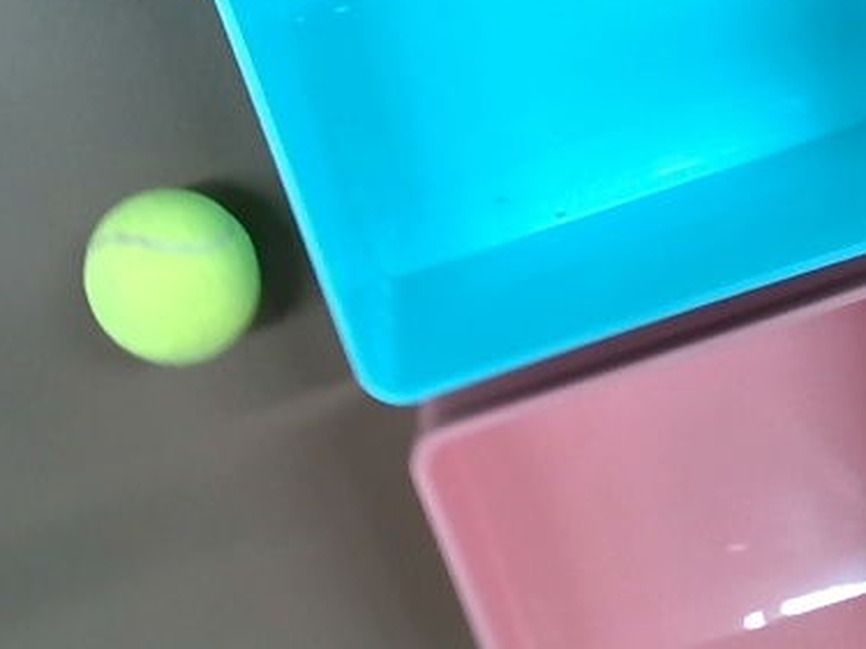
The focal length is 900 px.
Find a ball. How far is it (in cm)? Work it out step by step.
Location: (169, 259)
Edges: (84, 277), (259, 277)
Span in the image = 259 - 84 = 175 px
Real span ≈ 6.6 cm
Depth = focal length × real span / span in the image = 900 × 6.6 / 175 = 33.9 cm
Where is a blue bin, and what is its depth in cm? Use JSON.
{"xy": [601, 65], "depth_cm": 36.3}
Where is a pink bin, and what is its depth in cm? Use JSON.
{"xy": [816, 520], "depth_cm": 44.6}
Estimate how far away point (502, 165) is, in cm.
37.7
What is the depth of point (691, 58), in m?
0.362
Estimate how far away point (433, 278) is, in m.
0.376
